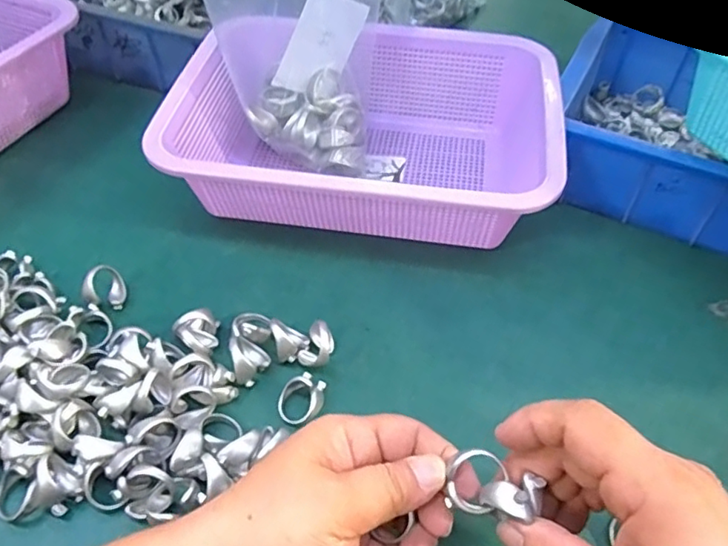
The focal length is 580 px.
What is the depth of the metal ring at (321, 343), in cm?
33.9
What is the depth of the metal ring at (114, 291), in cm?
37.0
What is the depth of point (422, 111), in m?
0.39
